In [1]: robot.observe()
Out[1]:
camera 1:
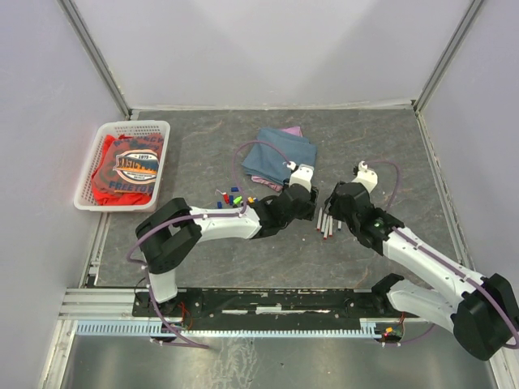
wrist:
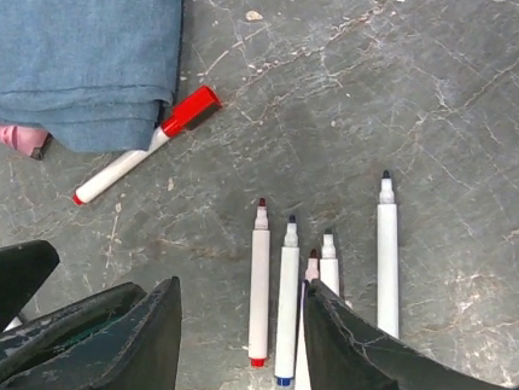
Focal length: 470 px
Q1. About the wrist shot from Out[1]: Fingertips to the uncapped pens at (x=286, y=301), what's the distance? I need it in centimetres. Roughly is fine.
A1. 9 cm.

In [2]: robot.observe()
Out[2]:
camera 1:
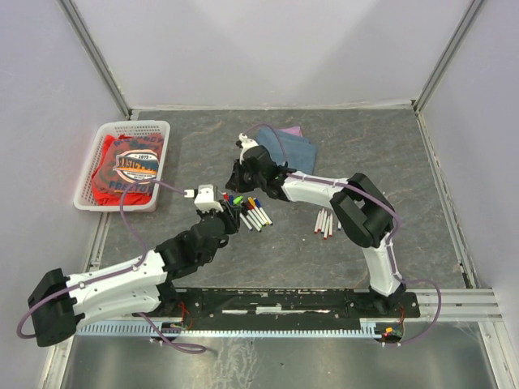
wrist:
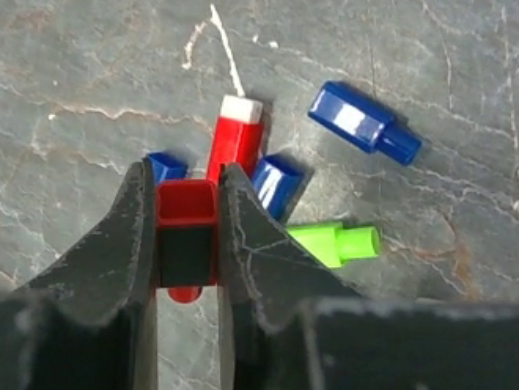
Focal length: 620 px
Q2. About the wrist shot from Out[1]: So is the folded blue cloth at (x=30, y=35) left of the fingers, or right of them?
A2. Left.

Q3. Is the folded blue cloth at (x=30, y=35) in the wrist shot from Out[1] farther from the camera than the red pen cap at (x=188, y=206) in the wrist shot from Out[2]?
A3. Yes.

